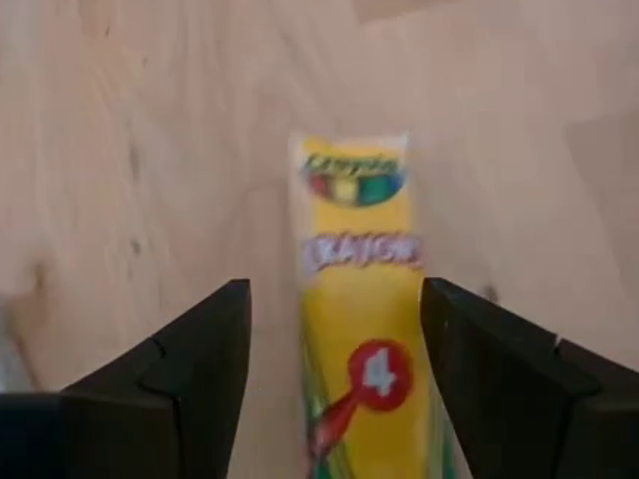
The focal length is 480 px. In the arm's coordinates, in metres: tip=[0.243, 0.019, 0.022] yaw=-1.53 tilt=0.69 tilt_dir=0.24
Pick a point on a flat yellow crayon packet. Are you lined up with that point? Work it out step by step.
Flat yellow crayon packet: at (365, 286)
Going straight down, the gripper lands at: (339, 297)
Error right in the image: about 0.006 m
Error up in the image: about 0.003 m
Image right, in the arm's axes = (cos(yaw), sin(yaw)) = (cos(-1.53), sin(-1.53)) = (0.041, -0.999)
Image up, in the arm's axes = (-sin(yaw), cos(yaw)) = (0.999, 0.041)
Move = error right * image right + error up * image up = 0.006 * (0.041, -0.999) + 0.003 * (0.999, 0.041) = (0.003, -0.006) m
Goal = tip + move = (0.243, 0.019) + (0.003, -0.006) = (0.246, 0.013) m
Distance to move = sqrt(0.003^2 + (-0.006)^2) = 0.007 m
Lined up (within 0.02 m)? 0.007 < 0.02, so yes
